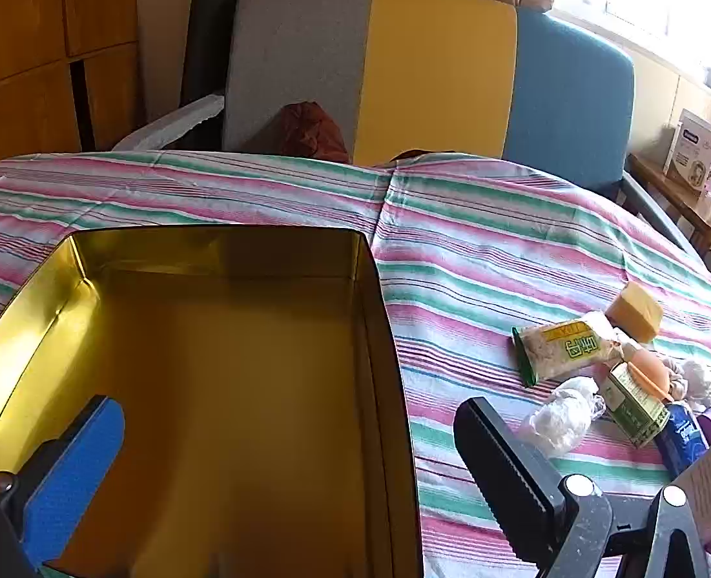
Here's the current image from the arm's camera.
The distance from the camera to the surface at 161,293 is 320 millimeters.
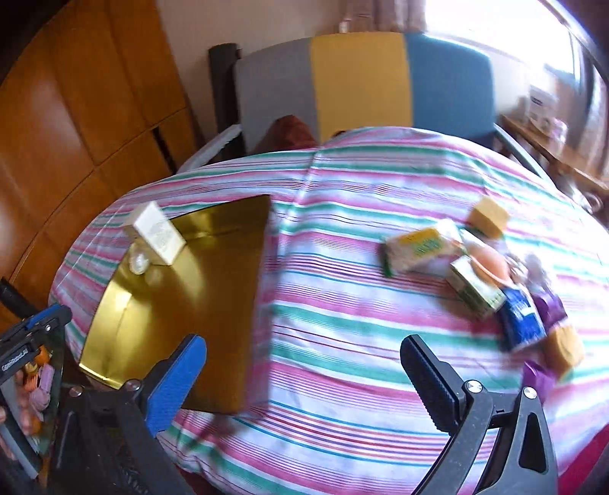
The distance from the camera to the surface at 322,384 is 197 millimeters.
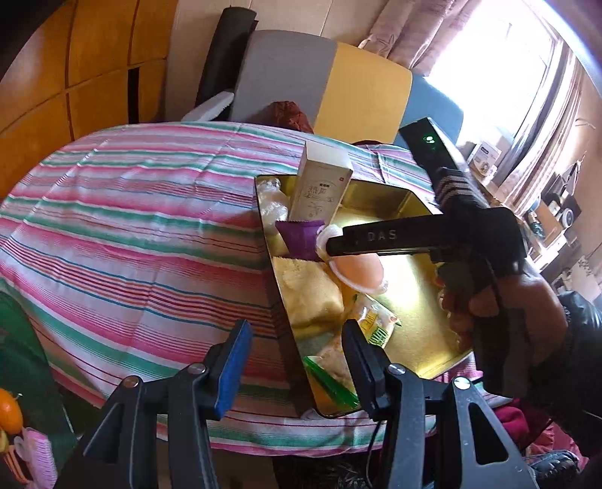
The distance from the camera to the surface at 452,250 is 121 millimeters.
